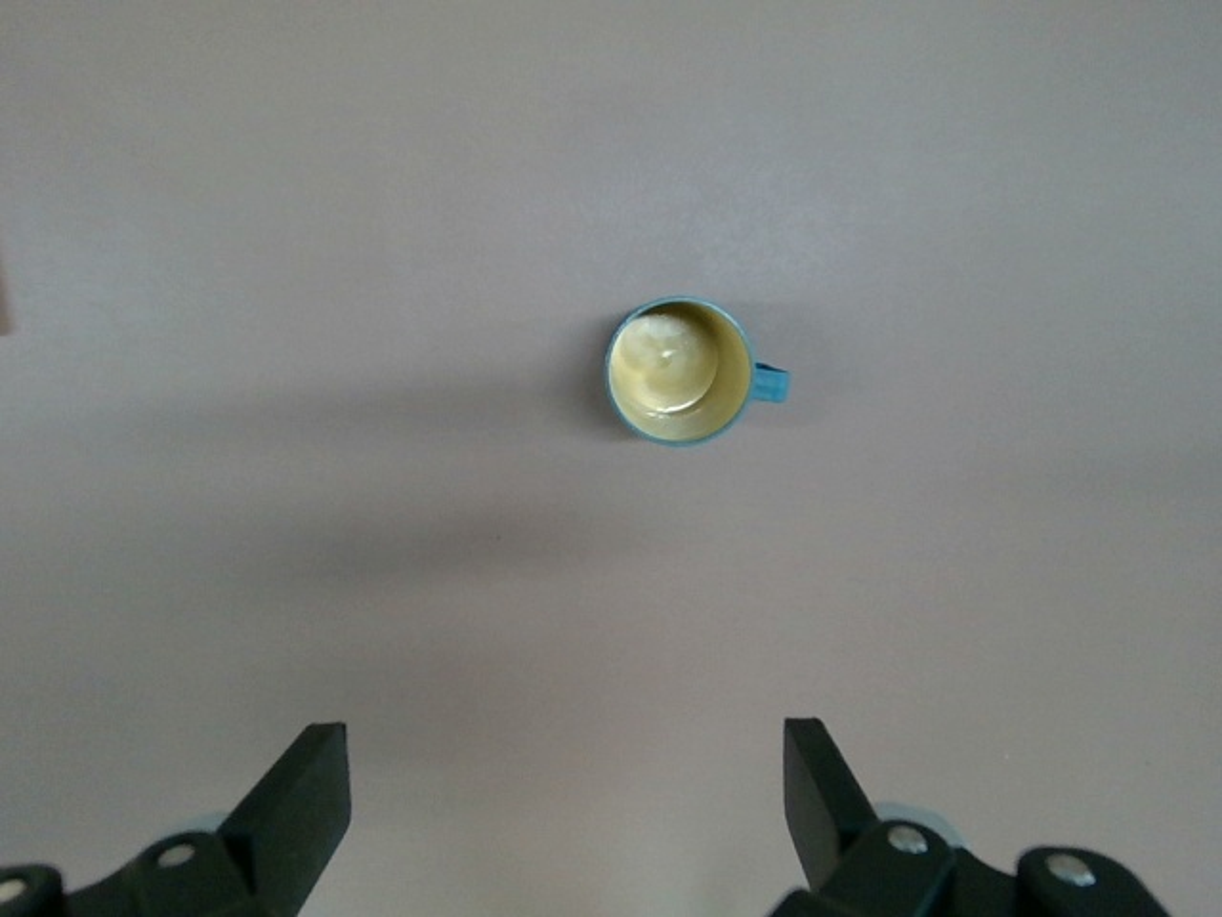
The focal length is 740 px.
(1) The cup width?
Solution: Around 9.7 cm across.
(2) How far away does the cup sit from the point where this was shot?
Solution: Maybe 49.4 cm.
